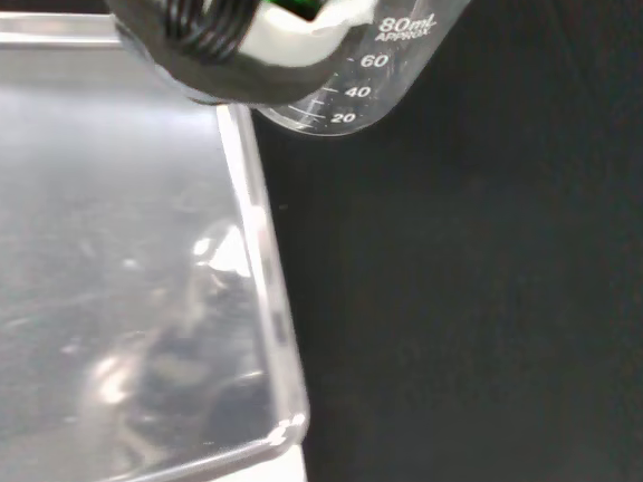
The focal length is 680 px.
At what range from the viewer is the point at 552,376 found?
24.2 centimetres

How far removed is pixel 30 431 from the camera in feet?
0.607

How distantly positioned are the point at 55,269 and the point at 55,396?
0.038 metres

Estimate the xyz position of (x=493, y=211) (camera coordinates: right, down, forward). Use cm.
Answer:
(6.6, -1.1, 26.3)

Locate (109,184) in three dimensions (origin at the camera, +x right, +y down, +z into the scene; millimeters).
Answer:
(-68, -18, 222)

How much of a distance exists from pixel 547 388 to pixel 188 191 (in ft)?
0.465

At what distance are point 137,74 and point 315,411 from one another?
0.132 metres

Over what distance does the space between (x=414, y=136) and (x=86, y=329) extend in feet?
0.466

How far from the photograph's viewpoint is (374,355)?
226 millimetres

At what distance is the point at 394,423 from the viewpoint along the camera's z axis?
0.717ft

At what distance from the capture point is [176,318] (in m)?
0.207

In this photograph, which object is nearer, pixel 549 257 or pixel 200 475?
pixel 200 475

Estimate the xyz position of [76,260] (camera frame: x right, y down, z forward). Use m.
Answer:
(-0.074, 0.006, 0.208)

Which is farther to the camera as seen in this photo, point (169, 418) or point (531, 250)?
point (531, 250)

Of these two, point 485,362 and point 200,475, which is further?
point 485,362

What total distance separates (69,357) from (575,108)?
22.7 centimetres

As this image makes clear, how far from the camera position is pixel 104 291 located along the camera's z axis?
0.676ft

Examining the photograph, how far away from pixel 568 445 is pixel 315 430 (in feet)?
0.294

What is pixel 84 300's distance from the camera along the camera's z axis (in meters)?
0.204

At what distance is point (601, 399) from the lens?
0.800ft

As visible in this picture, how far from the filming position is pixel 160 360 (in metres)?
0.200
